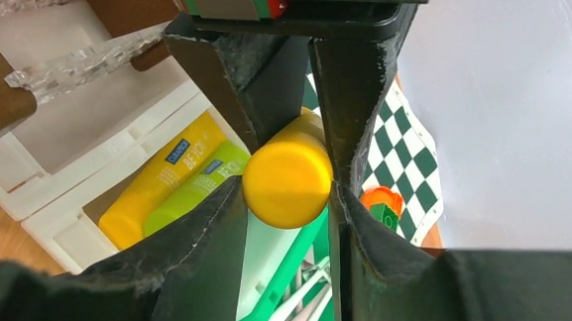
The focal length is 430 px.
How much jaw opening does the yellow cap require in cm?
3.0 centimeters
